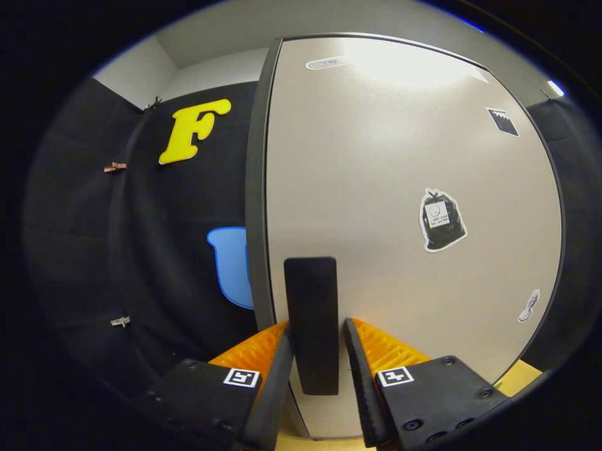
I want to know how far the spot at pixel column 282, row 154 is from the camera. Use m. 0.159
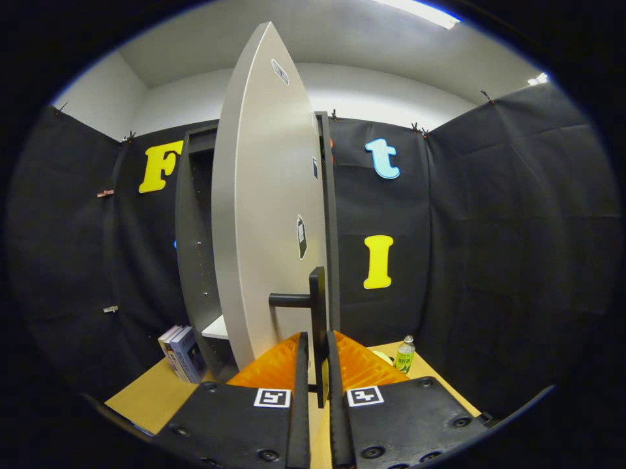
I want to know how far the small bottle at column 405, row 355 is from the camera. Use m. 0.525
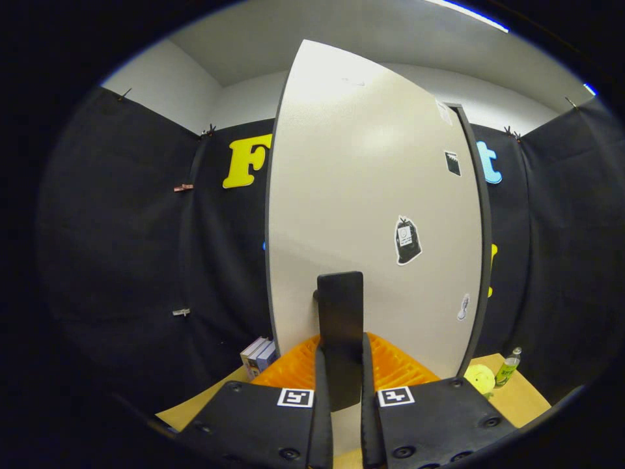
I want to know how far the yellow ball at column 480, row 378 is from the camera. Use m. 0.350
